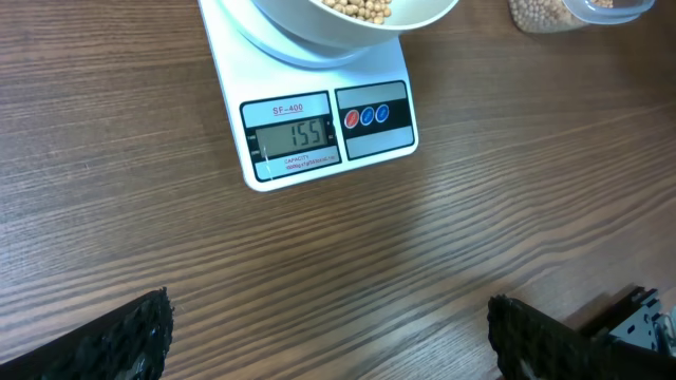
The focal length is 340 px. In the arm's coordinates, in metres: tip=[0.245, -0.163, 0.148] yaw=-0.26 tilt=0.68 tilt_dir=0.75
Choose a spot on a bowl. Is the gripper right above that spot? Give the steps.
Bowl: at (303, 16)
Where the gripper would land: (246, 260)
Gap right in the image ≈ 0.011 m
Gap up in the image ≈ 0.136 m
Image right, in the arm's axes = (cos(yaw), sin(yaw)) = (cos(-0.26), sin(-0.26)) = (0.966, -0.257)
Image up, in the arm's axes = (-sin(yaw), cos(yaw)) = (0.257, 0.966)
Move = gap right × image right + gap up × image up = 0.011 × (0.966, -0.257) + 0.136 × (0.257, 0.966) = (0.046, 0.129) m
Target = tip + move = (0.245, -0.163) + (0.046, 0.129) = (0.291, -0.034) m
Distance to move = √(0.046² + 0.129²) = 0.137 m
Lined up (within 0.02 m)? 0.137 ≥ 0.02, so no
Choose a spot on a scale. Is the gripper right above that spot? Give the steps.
Scale: at (320, 101)
Where the gripper would land: (246, 260)
Gap right in the image ≈ 0.046 m
Gap up in the image ≈ 0.116 m
Image right, in the arm's axes = (cos(yaw), sin(yaw)) = (cos(-0.26), sin(-0.26)) = (0.966, -0.257)
Image up, in the arm's axes = (-sin(yaw), cos(yaw)) = (0.257, 0.966)
Move = gap right × image right + gap up × image up = 0.046 × (0.966, -0.257) + 0.116 × (0.257, 0.966) = (0.074, 0.100) m
Target = tip + move = (0.245, -0.163) + (0.074, 0.100) = (0.319, -0.063) m
Distance to move = √(0.074² + 0.100²) = 0.124 m
Lined up (within 0.02 m)? 0.124 ≥ 0.02, so no
